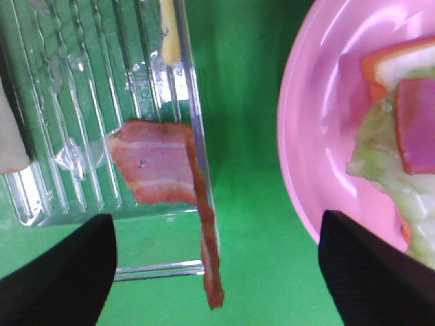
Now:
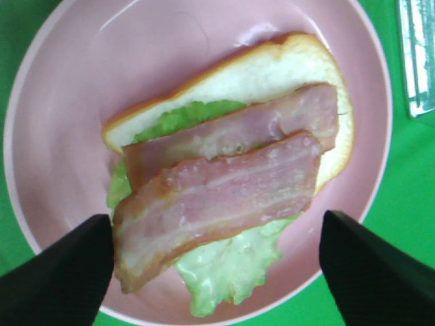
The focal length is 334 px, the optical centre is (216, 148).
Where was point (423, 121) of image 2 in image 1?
out of view
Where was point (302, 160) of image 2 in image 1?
out of view
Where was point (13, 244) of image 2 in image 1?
[239, 159]
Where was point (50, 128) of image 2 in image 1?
[319, 49]
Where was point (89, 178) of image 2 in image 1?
[329, 112]
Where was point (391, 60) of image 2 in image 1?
out of view
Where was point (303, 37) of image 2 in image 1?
out of view
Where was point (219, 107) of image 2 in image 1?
out of view
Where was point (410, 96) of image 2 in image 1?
out of view
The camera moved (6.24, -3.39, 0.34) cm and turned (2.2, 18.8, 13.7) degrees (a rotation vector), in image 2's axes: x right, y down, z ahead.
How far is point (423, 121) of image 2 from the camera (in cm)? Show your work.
Same point in image 1: out of view, so can't triangulate
Estimated depth ≈ 25.7 cm
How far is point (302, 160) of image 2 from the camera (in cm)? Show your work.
Same point in image 1: out of view, so can't triangulate
Estimated depth ≈ 18.4 cm
